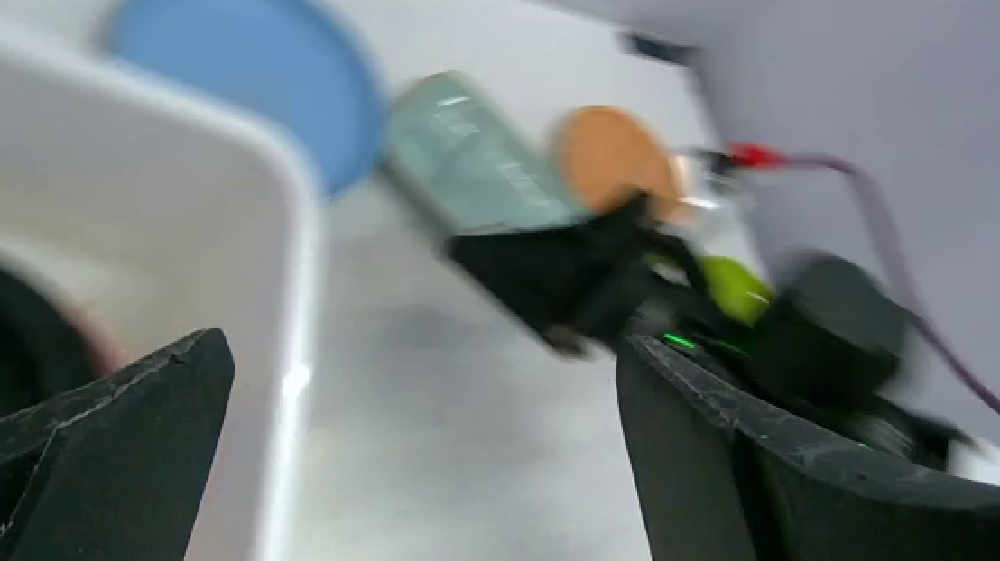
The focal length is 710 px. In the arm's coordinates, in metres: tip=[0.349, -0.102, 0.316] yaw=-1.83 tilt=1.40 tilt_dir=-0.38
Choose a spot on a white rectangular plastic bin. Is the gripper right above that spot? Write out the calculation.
White rectangular plastic bin: at (166, 217)
Going straight down, the gripper lands at: (112, 520)
Gap right in the image ~ -0.020 m (measured parallel to the ground, though from here the point appears right of the landing spot)
Gap up in the image ~ 0.134 m
Image right, in the arm's axes = (cos(yaw), sin(yaw)) = (cos(-1.83), sin(-1.83)) = (-0.256, -0.967)
Image up, in the arm's axes = (-sin(yaw), cos(yaw)) = (0.967, -0.256)
Move = gap right * image right + gap up * image up = -0.020 * (-0.256, -0.967) + 0.134 * (0.967, -0.256) = (0.135, -0.015) m
New position = tip + move = (0.349, -0.102) + (0.135, -0.015) = (0.484, -0.117) m
Distance to move = sqrt(0.135**2 + (-0.015)**2) = 0.136 m
Lined up (within 0.02 m)? 0.136 >= 0.02, so no
